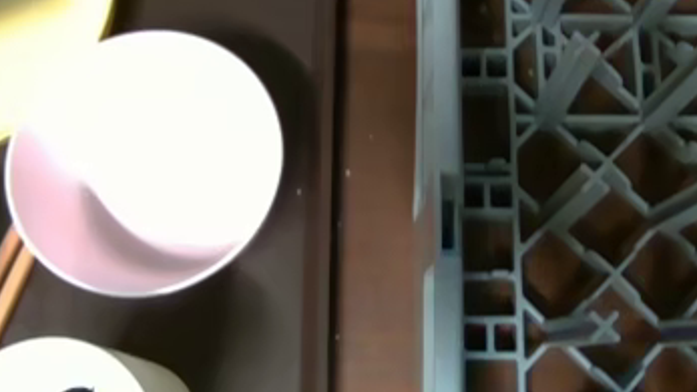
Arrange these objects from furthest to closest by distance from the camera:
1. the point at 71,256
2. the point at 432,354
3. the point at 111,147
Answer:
the point at 111,147, the point at 71,256, the point at 432,354

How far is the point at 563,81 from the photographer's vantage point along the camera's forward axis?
0.885ft

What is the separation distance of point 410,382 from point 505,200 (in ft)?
0.316

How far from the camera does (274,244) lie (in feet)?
1.052

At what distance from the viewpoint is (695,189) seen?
0.251 meters

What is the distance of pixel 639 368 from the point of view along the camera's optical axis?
28.0 centimetres

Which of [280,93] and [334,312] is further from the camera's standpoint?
[280,93]

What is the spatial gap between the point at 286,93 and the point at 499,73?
0.358 feet

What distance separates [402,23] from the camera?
34.6 centimetres

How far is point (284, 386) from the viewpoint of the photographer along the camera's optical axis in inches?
11.94

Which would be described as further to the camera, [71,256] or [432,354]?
[71,256]

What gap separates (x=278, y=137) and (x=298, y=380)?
0.112 meters

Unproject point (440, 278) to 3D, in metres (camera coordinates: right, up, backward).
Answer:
(0.031, -0.027, -0.215)

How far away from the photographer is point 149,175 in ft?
1.077

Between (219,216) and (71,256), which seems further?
(219,216)

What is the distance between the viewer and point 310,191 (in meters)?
0.326

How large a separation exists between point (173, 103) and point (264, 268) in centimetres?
8.9

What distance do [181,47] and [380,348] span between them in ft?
0.537

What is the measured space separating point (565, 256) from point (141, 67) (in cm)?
21.4

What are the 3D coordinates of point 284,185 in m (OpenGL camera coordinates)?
(-0.031, 0.005, -0.328)

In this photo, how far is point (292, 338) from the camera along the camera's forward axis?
309mm

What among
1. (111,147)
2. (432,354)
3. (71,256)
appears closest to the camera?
(432,354)

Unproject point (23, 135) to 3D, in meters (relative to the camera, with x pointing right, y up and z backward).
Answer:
(-0.138, 0.026, -0.293)
